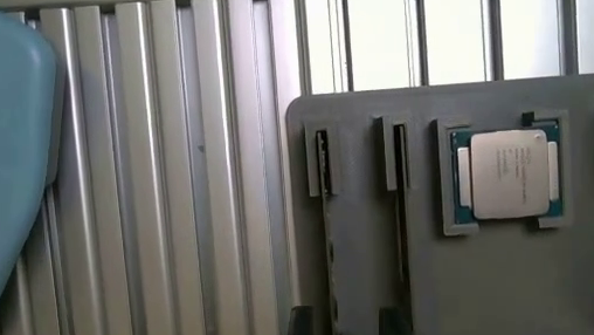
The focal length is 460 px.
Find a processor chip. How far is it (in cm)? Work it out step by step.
Pixel: (511, 166)
Endpoints: (510, 130), (514, 216)
Size in the image = sqrt((514 - 510)^2 + (216 - 130)^2) = 86 px
True size: about 4.2 cm
Depth = focal length * true size / size in the image = 460 * 4.2 / 86 = 22.5 cm
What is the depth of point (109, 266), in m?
0.250
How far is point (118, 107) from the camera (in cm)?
24.8
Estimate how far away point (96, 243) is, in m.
0.251
